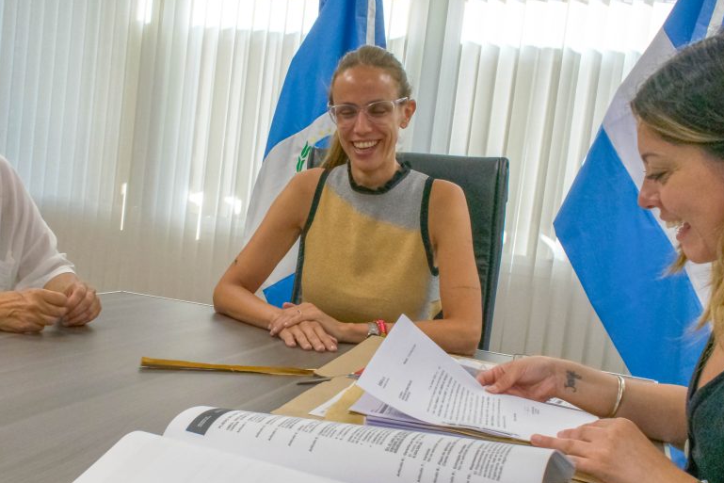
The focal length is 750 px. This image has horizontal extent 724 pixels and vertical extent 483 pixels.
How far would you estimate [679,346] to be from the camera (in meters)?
2.32

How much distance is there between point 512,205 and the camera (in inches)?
129

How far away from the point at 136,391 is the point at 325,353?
1.42 ft

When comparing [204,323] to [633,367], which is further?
[633,367]

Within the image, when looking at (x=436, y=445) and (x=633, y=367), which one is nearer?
(x=436, y=445)

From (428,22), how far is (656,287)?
1.62 meters

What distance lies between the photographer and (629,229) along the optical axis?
2.42 m

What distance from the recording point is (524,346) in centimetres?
325

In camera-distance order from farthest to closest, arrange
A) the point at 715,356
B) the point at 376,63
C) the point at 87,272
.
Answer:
the point at 87,272, the point at 376,63, the point at 715,356

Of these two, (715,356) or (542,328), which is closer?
(715,356)

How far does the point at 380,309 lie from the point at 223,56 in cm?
227

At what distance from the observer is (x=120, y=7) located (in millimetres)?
3827

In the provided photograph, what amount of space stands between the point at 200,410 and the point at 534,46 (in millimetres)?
2789

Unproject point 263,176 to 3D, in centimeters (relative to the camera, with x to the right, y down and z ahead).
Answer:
(-37, -25, 282)

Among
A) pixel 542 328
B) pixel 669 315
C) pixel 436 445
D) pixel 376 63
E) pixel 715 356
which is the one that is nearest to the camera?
pixel 436 445

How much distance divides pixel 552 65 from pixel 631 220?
1.02 metres

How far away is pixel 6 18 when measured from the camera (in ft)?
13.3

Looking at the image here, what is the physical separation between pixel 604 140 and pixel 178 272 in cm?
224

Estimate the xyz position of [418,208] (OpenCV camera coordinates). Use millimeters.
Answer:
(139, -82, 1863)

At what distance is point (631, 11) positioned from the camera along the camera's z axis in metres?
3.09

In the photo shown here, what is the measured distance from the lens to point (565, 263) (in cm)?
318

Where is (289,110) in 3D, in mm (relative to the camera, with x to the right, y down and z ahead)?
(-277, -498, 2840)

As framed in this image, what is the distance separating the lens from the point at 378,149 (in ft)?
6.20
